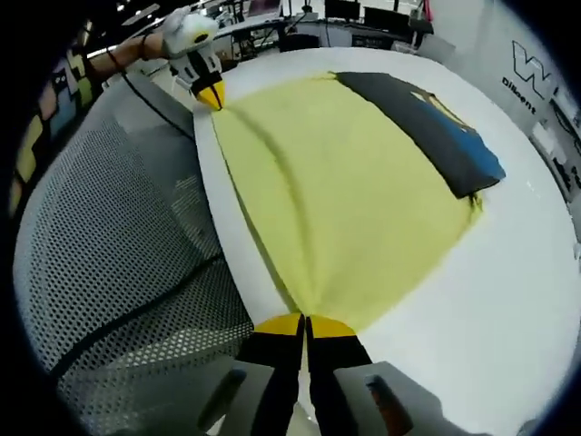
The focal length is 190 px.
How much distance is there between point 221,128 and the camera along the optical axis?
0.730 feet

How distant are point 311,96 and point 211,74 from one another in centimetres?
17.2

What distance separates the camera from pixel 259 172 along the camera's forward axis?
18.2 cm

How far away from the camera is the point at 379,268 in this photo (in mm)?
138

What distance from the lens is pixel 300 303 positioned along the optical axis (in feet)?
0.43

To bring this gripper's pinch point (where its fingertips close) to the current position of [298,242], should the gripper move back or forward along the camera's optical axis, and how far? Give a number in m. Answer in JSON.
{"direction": "forward", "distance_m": 0.022}

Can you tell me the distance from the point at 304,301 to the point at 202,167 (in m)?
0.18

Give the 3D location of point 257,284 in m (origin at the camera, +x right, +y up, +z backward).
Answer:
(-0.034, -0.043, -0.138)

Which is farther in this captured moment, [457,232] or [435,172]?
[435,172]

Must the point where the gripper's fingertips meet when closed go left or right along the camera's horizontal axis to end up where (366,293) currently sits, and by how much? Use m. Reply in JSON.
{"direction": "right", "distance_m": 0.036}

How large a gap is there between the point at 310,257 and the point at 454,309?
0.14m

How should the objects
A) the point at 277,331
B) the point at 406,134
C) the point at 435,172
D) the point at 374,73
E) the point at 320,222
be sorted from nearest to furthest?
1. the point at 277,331
2. the point at 320,222
3. the point at 435,172
4. the point at 406,134
5. the point at 374,73

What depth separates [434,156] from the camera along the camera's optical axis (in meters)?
0.19

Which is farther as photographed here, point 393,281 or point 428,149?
point 428,149

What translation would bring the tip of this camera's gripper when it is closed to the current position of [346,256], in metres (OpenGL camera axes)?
(0.022, 0.033, -0.015)

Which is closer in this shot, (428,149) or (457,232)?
(457,232)

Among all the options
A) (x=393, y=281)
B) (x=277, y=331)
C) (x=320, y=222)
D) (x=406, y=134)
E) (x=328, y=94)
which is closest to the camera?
(x=277, y=331)

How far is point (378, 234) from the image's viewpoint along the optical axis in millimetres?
149

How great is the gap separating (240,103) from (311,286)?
0.957ft

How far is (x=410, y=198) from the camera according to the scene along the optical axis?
6.45 inches

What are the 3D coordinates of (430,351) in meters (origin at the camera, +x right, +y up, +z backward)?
(0.105, -0.101, -0.106)

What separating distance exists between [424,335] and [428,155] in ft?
0.66

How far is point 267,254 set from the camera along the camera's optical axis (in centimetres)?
14.8

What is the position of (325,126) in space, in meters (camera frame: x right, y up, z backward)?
(0.028, 0.122, -0.209)

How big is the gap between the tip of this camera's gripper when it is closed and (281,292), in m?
0.03

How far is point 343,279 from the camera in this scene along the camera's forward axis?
0.14 meters

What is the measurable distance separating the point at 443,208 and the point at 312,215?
0.14 m
